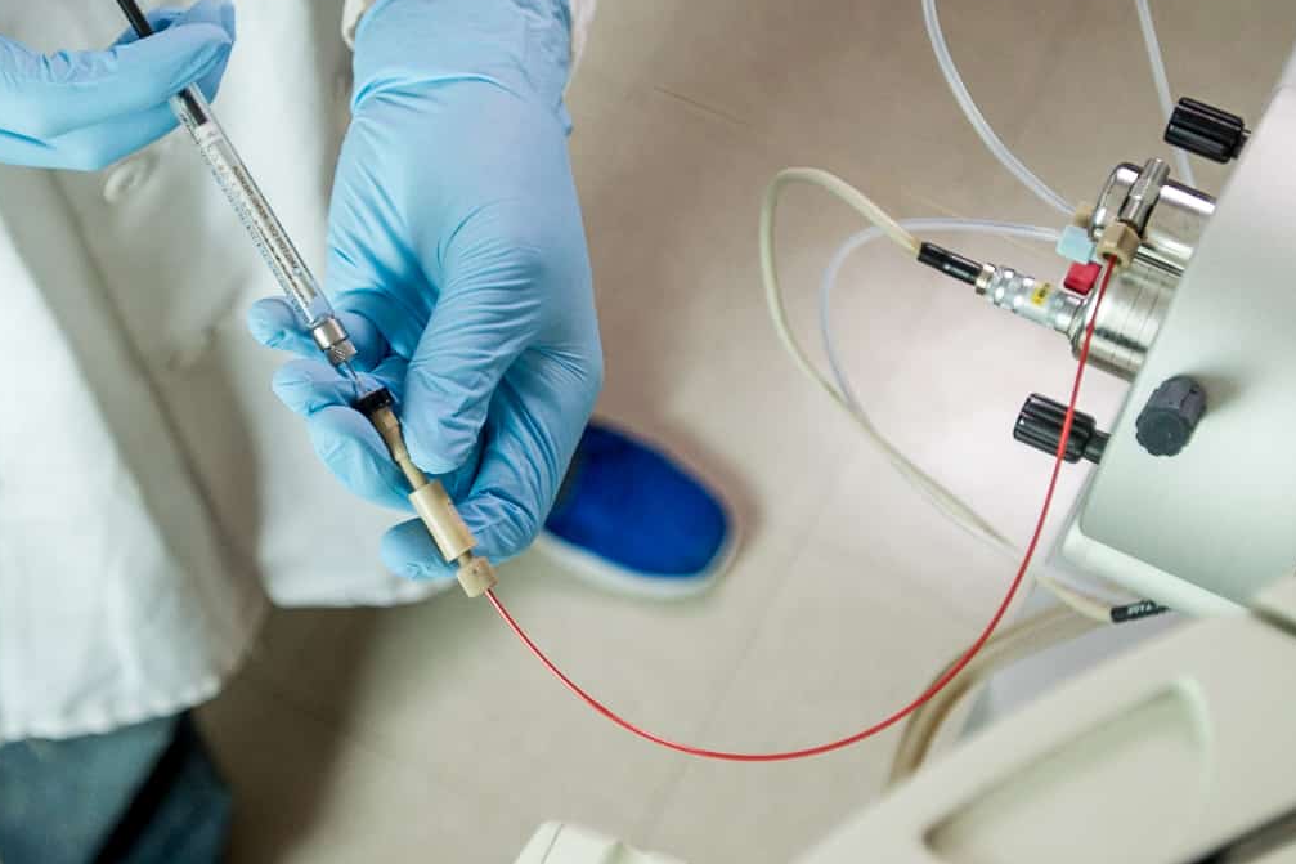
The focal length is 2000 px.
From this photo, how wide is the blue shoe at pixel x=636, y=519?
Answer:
0.087 m.
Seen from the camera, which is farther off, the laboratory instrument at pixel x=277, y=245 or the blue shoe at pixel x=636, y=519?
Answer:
The blue shoe.
